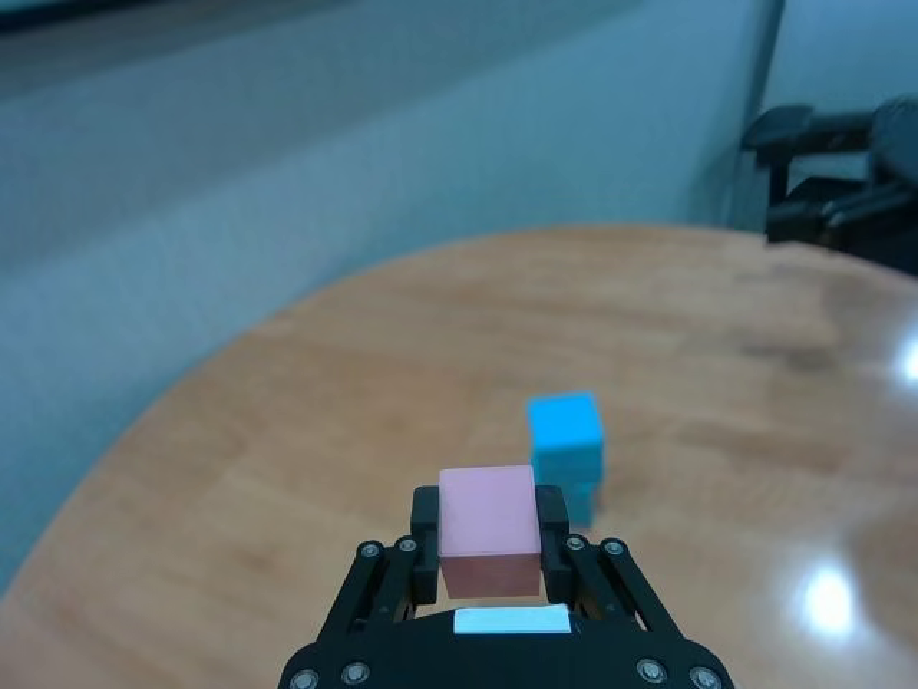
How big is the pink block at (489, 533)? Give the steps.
Actual span ≈ 3.9 cm
Opposite edges: (489, 467), (489, 596)
Apparent span = 596 − 467 = 129 px
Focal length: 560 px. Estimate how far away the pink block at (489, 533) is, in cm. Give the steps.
Depth = focal length × actual span / apparent span = 560 × 3.9 / 129 = 16.9 cm
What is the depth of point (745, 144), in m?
1.021
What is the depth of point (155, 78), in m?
0.374
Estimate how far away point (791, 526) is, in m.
0.253
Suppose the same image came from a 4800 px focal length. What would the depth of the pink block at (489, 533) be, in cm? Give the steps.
Depth = focal length × actual span / apparent span = 4800 × 3.9 / 129 = 145.1 cm
